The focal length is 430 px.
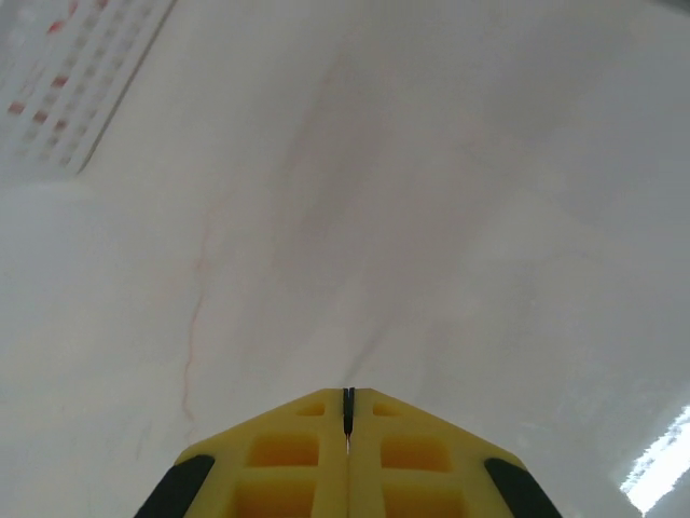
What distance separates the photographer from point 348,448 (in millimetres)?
67

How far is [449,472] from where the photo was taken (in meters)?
0.062

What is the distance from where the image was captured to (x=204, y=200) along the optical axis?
0.225 m

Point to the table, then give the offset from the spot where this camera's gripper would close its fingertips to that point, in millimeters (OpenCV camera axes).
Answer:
(453, 194), offset (46, -61, 87)

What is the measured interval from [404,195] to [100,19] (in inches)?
8.48

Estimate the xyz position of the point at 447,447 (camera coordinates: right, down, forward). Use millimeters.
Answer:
(17, 30, 68)

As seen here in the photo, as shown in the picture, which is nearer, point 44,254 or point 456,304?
point 456,304

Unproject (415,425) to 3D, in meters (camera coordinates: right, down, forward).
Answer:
(0.013, 0.029, 0.074)

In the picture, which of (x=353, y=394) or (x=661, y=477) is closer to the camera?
(x=353, y=394)

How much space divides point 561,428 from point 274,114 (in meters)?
0.189

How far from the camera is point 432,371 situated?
7.09 inches

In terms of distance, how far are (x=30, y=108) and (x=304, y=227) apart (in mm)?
211

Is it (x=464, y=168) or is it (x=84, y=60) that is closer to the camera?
(x=464, y=168)

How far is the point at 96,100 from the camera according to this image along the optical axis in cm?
25.0

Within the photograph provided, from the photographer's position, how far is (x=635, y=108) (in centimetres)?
15.9

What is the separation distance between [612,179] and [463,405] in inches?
4.20

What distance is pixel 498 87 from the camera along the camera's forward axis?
0.177 m

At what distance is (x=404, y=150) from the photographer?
18.9cm
